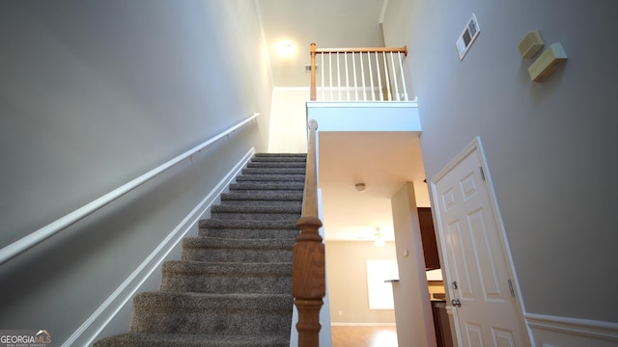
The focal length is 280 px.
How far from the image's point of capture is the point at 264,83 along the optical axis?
17.1ft

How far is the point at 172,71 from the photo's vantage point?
190 centimetres

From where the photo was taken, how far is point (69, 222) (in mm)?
1021

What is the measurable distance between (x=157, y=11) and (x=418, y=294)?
12.7ft

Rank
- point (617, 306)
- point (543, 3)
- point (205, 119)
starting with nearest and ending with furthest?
point (617, 306), point (543, 3), point (205, 119)

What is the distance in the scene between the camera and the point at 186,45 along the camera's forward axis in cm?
212

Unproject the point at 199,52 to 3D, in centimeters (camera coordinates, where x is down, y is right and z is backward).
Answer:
(-102, -92, -235)

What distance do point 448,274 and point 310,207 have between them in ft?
6.47

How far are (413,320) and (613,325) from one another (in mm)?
2998

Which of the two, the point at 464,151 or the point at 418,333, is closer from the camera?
the point at 464,151

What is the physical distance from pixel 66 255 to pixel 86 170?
0.35m

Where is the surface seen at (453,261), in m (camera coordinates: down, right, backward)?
(0.72, 1.18, -2.28)

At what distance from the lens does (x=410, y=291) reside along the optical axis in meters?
3.80

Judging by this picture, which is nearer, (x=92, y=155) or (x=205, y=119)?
(x=92, y=155)

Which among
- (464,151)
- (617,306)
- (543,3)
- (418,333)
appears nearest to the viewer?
(617,306)

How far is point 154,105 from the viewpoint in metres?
1.69

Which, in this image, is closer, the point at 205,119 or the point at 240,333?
the point at 240,333

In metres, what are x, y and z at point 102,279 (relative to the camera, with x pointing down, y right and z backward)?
(0.49, -0.95, -1.29)

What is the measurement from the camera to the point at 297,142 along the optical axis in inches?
237

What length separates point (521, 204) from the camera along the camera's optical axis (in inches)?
59.7

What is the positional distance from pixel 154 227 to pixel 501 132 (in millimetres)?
2156

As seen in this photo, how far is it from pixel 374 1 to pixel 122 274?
15.8ft

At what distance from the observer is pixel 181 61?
2025 millimetres
